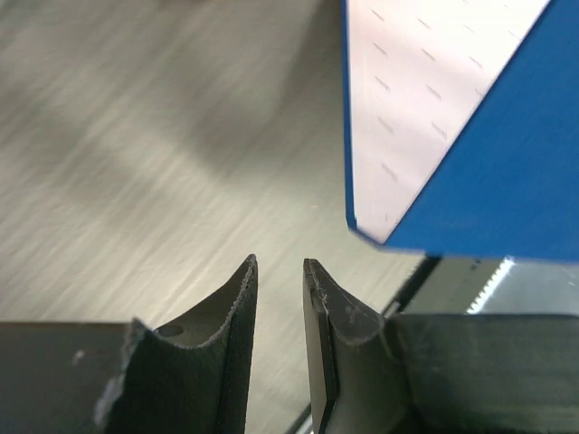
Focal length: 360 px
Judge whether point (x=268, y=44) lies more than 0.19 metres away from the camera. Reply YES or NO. YES
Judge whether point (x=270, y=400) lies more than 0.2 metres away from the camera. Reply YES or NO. YES
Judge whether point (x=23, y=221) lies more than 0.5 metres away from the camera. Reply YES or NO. NO
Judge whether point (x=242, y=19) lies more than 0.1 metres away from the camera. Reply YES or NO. YES
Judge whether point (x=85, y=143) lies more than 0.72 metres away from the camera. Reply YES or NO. NO
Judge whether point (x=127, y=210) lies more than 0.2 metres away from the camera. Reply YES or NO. YES
